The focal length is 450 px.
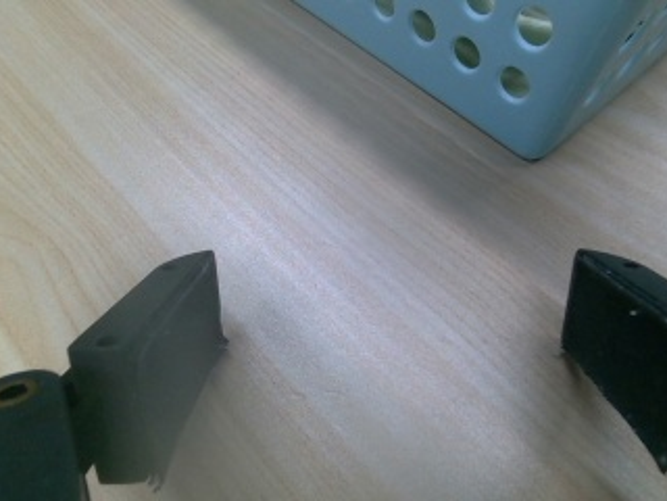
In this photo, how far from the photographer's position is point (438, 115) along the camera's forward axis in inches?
5.30

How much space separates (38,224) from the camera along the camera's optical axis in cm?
12.3

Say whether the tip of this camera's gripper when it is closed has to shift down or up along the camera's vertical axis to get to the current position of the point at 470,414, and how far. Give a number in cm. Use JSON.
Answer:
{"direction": "down", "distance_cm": 2.8}

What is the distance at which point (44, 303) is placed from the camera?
0.112 meters

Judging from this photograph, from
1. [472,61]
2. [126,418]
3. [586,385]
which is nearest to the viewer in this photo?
[126,418]

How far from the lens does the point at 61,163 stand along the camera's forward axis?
5.24 inches

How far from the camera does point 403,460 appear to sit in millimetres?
91

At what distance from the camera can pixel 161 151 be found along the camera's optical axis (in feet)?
0.439

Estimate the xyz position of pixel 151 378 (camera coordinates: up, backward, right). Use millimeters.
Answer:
(-18, -64, -25)

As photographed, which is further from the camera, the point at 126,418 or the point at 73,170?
the point at 73,170

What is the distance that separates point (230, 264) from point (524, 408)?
0.076m

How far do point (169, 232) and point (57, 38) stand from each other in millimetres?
97

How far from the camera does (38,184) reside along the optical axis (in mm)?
130

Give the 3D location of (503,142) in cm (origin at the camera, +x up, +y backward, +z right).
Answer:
(3.0, -12.5, 4.8)

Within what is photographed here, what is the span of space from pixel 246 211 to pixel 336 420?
58 millimetres

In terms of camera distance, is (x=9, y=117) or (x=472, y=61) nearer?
(x=472, y=61)

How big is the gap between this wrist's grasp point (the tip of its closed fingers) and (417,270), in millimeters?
7

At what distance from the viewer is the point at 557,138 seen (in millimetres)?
116

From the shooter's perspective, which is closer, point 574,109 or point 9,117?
point 574,109

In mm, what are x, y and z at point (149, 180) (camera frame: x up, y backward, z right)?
(20, -129, -51)

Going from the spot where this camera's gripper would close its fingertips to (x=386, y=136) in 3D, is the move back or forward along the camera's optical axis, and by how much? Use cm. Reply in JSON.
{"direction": "forward", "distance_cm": 2.0}

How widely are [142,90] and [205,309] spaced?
9.5cm

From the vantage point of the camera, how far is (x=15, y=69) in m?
0.154

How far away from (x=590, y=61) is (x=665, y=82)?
70 mm

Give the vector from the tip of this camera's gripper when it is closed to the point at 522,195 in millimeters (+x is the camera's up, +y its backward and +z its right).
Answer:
(21, -8, 37)

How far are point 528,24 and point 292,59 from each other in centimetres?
7.8

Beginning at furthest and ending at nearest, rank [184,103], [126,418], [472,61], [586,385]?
[184,103] > [472,61] > [586,385] > [126,418]
